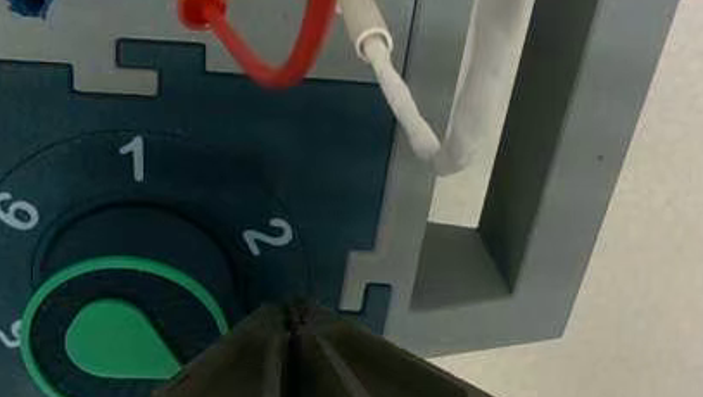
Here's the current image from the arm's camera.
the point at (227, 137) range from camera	14.3cm
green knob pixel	(114, 346)
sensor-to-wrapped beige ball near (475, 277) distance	not in frame
